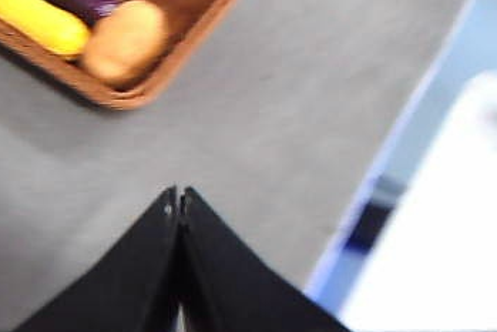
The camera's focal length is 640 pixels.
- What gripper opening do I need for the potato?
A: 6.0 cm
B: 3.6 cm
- A
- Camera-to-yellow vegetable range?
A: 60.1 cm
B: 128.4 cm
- A
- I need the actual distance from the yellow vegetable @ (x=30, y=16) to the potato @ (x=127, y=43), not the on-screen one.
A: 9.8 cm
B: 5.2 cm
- A
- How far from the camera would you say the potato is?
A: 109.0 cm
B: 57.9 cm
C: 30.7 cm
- B
